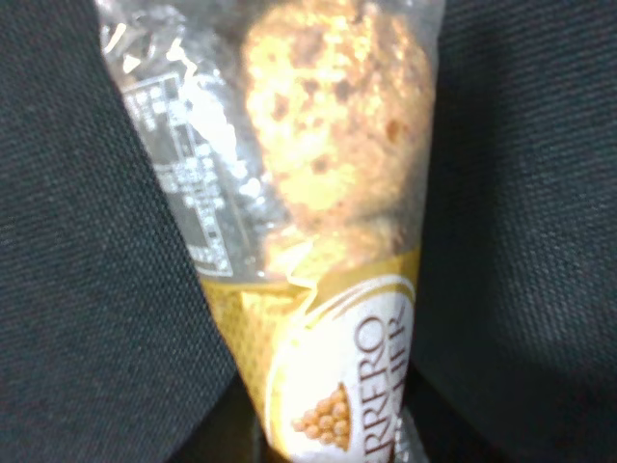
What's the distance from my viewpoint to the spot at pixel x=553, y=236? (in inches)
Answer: Around 5.8 in.
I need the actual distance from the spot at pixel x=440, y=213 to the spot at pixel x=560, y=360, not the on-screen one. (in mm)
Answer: Around 53 mm.
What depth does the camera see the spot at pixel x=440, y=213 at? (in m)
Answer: Around 0.147 m.
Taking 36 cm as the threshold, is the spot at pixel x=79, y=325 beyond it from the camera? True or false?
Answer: False.
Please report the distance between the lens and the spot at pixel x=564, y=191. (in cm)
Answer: Around 14.3 cm.
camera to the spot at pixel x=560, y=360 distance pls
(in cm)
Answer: Around 15.8 cm.
